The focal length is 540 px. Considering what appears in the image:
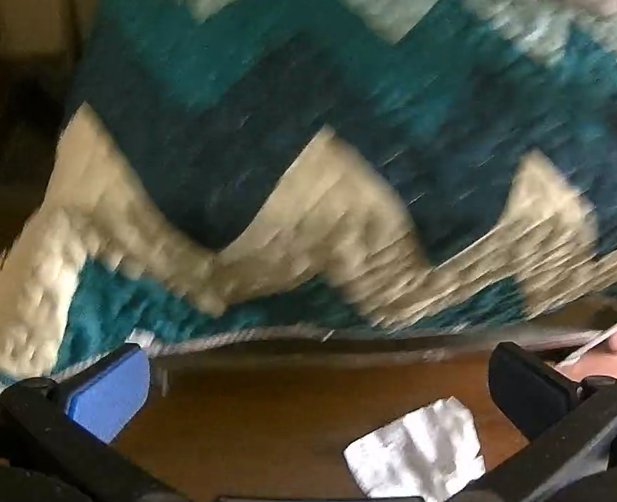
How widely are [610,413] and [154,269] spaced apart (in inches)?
10.98

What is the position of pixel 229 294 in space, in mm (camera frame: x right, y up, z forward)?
(-53, -30, 358)

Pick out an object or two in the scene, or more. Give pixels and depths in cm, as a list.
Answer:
- zigzag quilt (383, 145): 31.5 cm
- crumpled white paper scrap (415, 449): 60.1 cm

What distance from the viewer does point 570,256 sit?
0.36 m

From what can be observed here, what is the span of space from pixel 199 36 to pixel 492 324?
34.3cm

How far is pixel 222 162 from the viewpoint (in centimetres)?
28.7

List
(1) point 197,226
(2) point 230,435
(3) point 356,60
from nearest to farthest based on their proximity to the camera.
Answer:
(1) point 197,226
(3) point 356,60
(2) point 230,435

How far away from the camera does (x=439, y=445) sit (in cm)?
60.5

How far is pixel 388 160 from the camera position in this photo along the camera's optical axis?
1.014ft

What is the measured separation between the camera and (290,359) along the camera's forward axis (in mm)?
534

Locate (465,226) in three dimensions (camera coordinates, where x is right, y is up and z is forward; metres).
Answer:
(0.094, 0.014, 0.313)

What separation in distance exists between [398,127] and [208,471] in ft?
1.41

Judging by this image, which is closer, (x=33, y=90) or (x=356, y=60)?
(x=356, y=60)

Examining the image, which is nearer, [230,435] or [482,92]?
[482,92]

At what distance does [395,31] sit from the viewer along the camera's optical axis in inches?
14.99

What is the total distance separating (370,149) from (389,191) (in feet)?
0.10

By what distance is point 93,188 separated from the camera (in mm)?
263

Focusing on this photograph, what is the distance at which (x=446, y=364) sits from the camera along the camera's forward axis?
0.66 m
